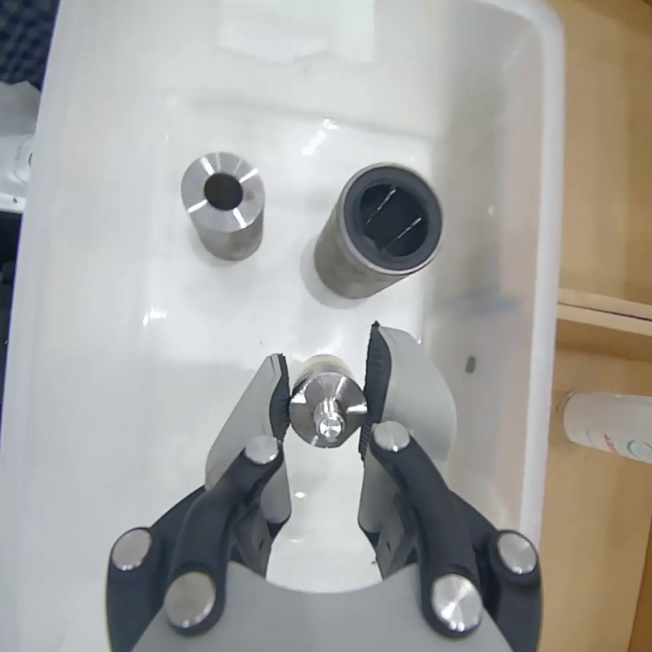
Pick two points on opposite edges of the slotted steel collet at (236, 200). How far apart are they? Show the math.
Real size ≈ 3.6 cm
Endpoints: (191, 220), (264, 189)
Apparent size = √((264 - 191)² + (220 - 189)²) = 79 px
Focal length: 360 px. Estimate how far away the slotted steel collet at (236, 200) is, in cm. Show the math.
Distance = focal length · real size / apparent size = 360 · 3.6 / 79 = 16.4 cm
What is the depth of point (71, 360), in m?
0.14
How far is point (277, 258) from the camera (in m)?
0.22
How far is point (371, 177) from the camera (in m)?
0.16
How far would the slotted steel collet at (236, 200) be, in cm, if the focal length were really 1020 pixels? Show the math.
Distance = focal length · real size / apparent size = 1020 · 3.6 / 79 = 46.5 cm
